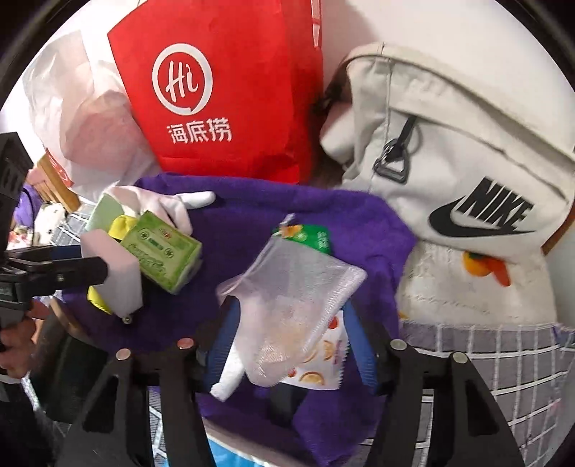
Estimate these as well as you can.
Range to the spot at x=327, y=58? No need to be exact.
0.20 metres

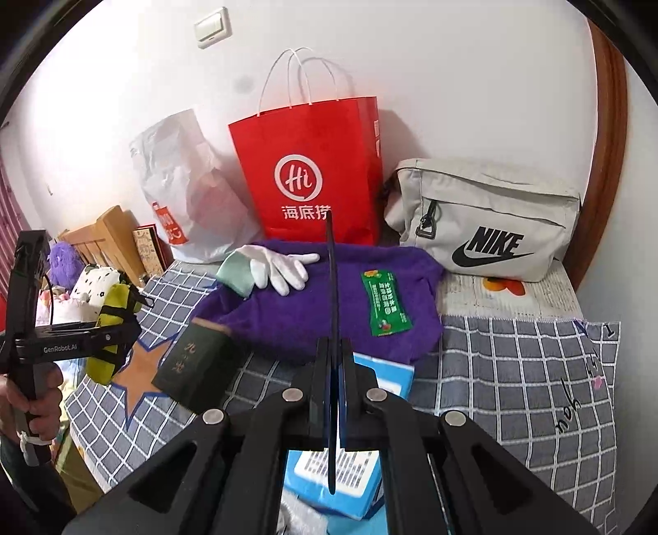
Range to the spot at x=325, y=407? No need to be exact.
0.07 metres

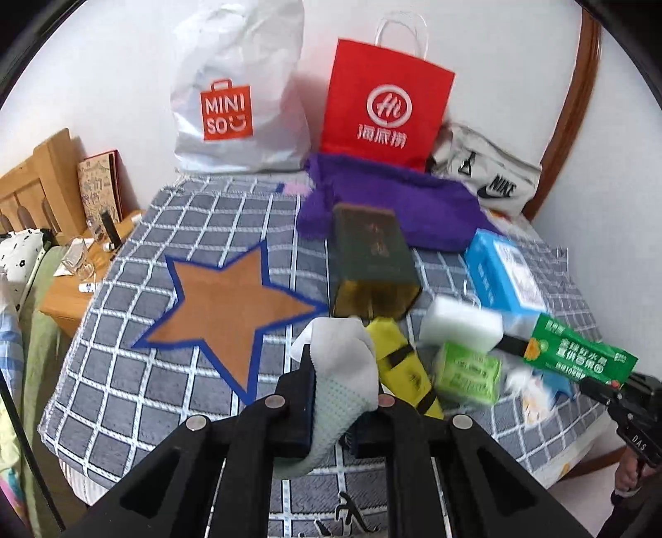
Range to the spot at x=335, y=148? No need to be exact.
0.45 metres

